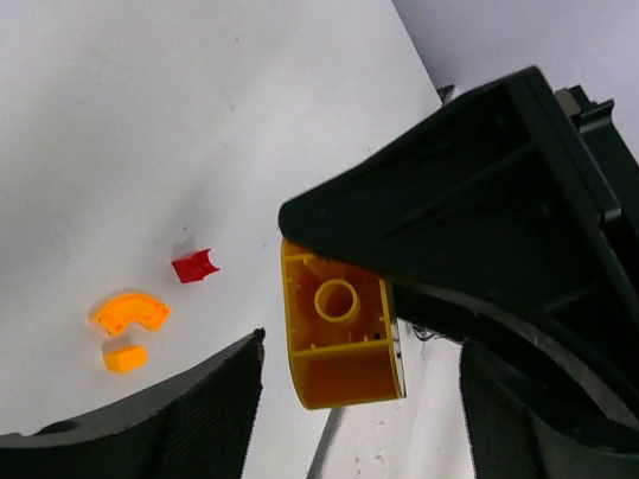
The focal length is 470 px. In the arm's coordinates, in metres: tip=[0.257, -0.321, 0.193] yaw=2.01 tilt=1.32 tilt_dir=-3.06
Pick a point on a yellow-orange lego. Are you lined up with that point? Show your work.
Yellow-orange lego: pixel (344, 349)
Where the gripper would land if it went straight down: (359, 342)
Offset right in the image ~ -0.012 m
Offset up in the image ~ -0.003 m
Image right, in the arm's axes = (cos(yaw), sin(yaw)) = (cos(2.01), sin(2.01)) = (-0.425, 0.905)
Image up, in the arm's axes = (-sin(yaw), cos(yaw)) = (-0.905, -0.425)
Move = offset right * image right + offset up * image up = -0.012 * (-0.425, 0.905) + (-0.003) * (-0.905, -0.425) = (0.008, -0.010) m
Target = tip + move = (0.257, -0.321) + (0.008, -0.010) = (0.265, -0.331) m
Distance to move = sqrt(0.008**2 + (-0.010)**2) = 0.013 m
Lined up (within 0.02 m)? 0.013 < 0.02, so yes
